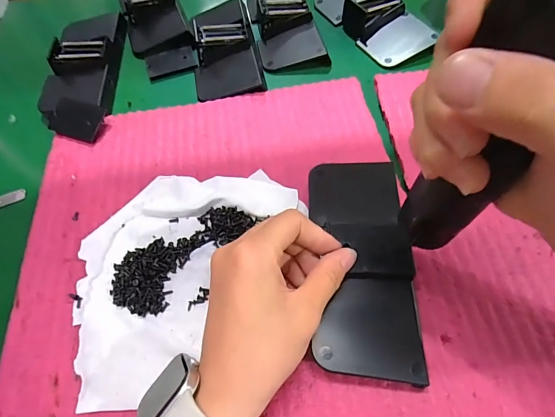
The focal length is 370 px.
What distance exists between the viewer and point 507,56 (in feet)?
0.334

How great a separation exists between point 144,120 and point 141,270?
166mm

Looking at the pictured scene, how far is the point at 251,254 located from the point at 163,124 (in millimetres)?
222

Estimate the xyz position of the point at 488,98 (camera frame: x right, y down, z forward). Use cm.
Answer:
(5.9, -3.1, 10.4)

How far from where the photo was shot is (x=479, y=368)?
0.240m

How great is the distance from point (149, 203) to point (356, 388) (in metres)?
0.209

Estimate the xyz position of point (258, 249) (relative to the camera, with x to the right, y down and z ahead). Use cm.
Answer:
(-1.0, 2.2, 20.2)

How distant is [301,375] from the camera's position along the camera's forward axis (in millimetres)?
244

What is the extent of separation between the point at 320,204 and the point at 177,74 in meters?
0.245

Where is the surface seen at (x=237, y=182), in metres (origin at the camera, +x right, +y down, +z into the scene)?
(-0.035, -0.023, 0.323)

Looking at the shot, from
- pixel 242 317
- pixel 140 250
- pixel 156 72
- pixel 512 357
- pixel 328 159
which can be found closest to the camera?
pixel 242 317

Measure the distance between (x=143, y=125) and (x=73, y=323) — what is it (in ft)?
0.638

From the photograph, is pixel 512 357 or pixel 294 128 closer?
pixel 512 357

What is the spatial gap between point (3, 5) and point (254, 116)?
41.1 cm

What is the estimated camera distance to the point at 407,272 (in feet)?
0.834

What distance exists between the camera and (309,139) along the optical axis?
0.348m

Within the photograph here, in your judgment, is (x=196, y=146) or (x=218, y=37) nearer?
(x=196, y=146)

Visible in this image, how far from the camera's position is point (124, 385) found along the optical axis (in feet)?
0.795

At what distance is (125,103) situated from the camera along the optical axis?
0.393 m

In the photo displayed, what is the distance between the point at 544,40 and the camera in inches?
4.22

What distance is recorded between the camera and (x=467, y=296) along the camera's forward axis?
0.264 metres

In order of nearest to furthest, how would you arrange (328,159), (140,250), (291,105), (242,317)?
(242,317) < (140,250) < (328,159) < (291,105)

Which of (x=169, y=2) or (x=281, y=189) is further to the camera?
(x=169, y=2)
